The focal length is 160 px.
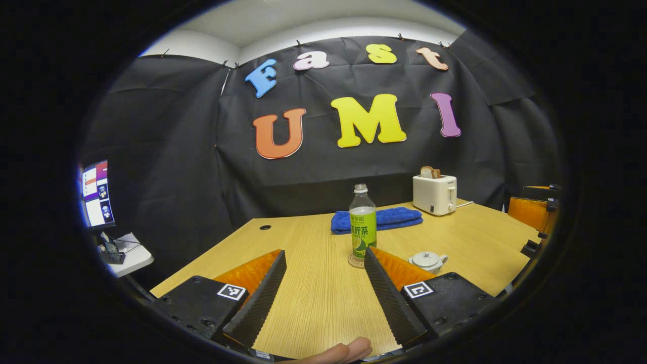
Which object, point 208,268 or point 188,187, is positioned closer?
point 208,268

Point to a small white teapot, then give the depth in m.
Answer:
[427,261], 0.212 m

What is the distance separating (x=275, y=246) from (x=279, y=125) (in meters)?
0.721

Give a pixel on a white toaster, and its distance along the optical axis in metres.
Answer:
(434, 193), 0.557 metres

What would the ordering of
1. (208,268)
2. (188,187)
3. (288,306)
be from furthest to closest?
(188,187) > (208,268) > (288,306)

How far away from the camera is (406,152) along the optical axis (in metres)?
0.764

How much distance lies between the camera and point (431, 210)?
1.875 ft

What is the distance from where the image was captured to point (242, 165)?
83.8 cm

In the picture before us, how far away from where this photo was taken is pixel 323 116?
2.670ft

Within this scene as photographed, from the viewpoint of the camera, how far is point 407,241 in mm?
412

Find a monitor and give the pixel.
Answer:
(95, 193)

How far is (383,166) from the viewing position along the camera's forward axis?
78.2 cm

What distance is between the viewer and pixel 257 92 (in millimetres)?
852

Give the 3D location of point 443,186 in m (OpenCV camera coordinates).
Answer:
(0.480, 0.005, 0.523)

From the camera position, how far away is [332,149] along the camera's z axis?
32.04 inches

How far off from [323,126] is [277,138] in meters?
0.268

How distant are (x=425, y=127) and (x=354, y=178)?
1.772ft

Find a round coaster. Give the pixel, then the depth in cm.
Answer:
[355, 262], 35.3 cm

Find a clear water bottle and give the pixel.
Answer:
(363, 222)

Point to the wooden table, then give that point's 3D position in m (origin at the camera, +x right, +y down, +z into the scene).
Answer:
(313, 282), at (-0.022, 0.238, 0.291)

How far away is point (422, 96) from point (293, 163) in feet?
2.996

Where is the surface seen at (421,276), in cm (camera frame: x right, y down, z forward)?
(6.9, 7.3, 8.1)

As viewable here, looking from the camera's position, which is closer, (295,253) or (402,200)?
(295,253)
